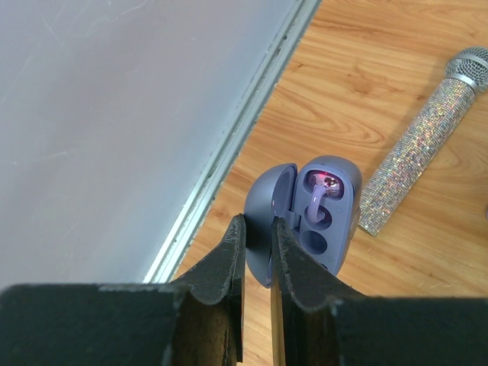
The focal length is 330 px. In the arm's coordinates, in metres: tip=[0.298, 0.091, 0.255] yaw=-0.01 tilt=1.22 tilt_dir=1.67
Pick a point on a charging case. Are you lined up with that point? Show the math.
Charging case: pixel (278, 197)
Where the gripper would land if lowered straight down: (322, 266)
Error right in the picture ≈ 0.011 m (measured in the arm's xy plane; from this camera angle, the point appears left of the landing spot)
Error up in the picture ≈ 0.009 m
Picture right, in the arm's axes = (cos(yaw), sin(yaw)) = (cos(-0.01), sin(-0.01)) = (1.000, -0.010)
Picture up, in the arm's axes = (-sin(yaw), cos(yaw)) = (0.010, 1.000)
Move = error right × picture right + error up × picture up = 0.011 × (1.000, -0.010) + 0.009 × (0.010, 1.000) = (0.011, 0.009) m
New position = tip + move = (0.298, 0.091) + (0.011, 0.009) = (0.309, 0.100) m
Distance to move = √(0.011² + 0.009²) = 0.014 m
Lined up (within 0.02 m)? 0.014 < 0.02, so yes
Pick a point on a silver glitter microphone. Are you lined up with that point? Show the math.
Silver glitter microphone: pixel (472, 68)
Where the gripper would land if lowered straight down: (322, 266)
Error right in the picture ≈ 0.170 m
Error up in the picture ≈ 0.192 m
Picture right, in the arm's axes = (cos(yaw), sin(yaw)) = (cos(-0.01), sin(-0.01)) = (1.000, -0.010)
Picture up, in the arm's axes = (-sin(yaw), cos(yaw)) = (0.010, 1.000)
Move = error right × picture right + error up × picture up = 0.170 × (1.000, -0.010) + 0.192 × (0.010, 1.000) = (0.172, 0.190) m
New position = tip + move = (0.298, 0.091) + (0.172, 0.190) = (0.470, 0.281) m
Distance to move = √(0.172² + 0.190²) = 0.256 m
Lined up (within 0.02 m)? 0.256 ≥ 0.02, so no
